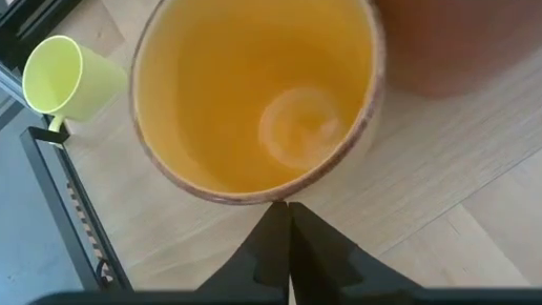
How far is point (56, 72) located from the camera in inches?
15.44

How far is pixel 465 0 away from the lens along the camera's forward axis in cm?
8.6

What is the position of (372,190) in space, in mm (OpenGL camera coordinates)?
(56, -21, -191)

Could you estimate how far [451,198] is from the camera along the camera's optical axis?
0.590ft

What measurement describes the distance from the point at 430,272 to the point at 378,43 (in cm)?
27.2

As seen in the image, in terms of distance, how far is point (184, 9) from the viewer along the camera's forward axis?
0.130m

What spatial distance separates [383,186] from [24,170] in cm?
194.6

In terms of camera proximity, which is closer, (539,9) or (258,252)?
(258,252)

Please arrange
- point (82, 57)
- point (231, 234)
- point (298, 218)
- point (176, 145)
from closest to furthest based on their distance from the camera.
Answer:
point (298, 218)
point (176, 145)
point (231, 234)
point (82, 57)

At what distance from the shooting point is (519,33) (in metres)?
0.107

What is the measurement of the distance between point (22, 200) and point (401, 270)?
6.142 feet

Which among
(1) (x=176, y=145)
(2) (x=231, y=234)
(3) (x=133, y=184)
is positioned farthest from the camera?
(3) (x=133, y=184)

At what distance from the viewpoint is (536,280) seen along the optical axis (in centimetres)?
28.0

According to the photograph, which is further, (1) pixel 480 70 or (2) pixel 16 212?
(2) pixel 16 212

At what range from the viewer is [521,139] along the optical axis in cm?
17.4

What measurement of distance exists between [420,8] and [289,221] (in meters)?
0.068

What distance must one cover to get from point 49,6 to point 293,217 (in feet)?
1.866

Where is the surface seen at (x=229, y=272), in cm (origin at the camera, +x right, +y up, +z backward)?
(-0.8, -2.2, -6.2)

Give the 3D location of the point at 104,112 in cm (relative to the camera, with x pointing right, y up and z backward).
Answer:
(-12.9, 3.1, -26.2)

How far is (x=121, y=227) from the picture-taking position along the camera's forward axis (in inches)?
9.45

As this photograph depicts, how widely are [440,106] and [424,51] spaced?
0.071 meters

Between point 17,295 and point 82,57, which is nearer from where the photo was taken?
point 82,57

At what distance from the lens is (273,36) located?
5.98 inches
